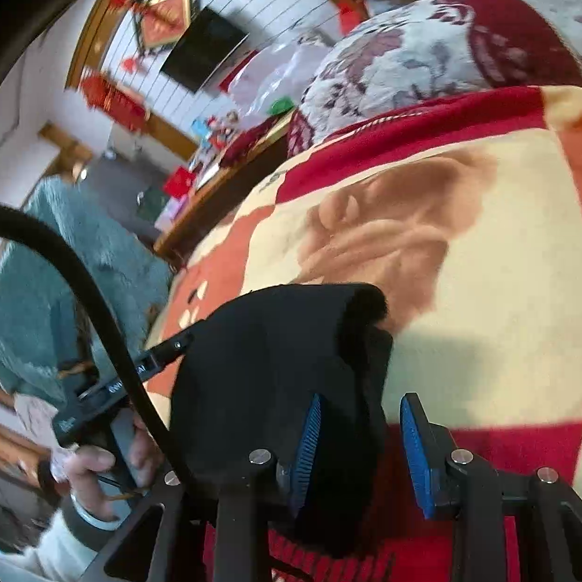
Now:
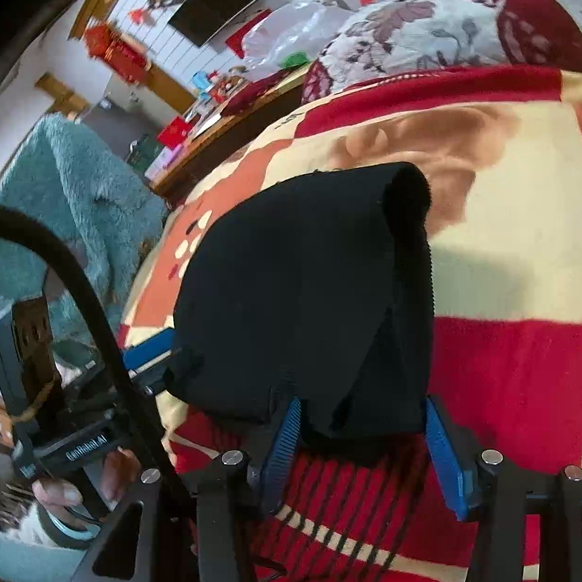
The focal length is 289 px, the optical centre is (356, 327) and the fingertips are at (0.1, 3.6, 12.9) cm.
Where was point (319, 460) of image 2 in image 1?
[302, 550]
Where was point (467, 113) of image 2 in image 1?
[440, 165]
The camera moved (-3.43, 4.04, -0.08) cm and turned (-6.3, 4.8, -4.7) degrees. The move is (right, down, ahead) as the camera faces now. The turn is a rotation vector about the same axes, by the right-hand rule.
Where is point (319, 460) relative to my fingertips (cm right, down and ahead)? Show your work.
Same point in image 1: (302, 550)
Lens distortion: too large to triangulate
Depth by eye ≈ 15.1 cm
Right of the camera ≈ -2.1 cm
Down from the camera ≈ 7.5 cm
Offset = (right, down, depth) - fingertips = (-2.1, 7.5, 15.1) - (0.1, 3.6, 12.9) = (-2.2, 3.9, 2.2) cm
Is that point where the fingertips would close? no
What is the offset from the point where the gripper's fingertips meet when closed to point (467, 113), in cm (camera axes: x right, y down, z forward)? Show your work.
Same point in image 1: (440, 165)
Lens distortion: too large to triangulate
Depth by eye ≈ 18.1 cm
Right of the camera ≈ 9.4 cm
Down from the camera ≈ -18.1 cm
Offset = (right, down, depth) - fingertips = (9.4, -18.1, 18.1) - (0.1, 3.6, 12.9) = (9.3, -21.7, 5.2) cm
Is that point where the fingertips would close? no
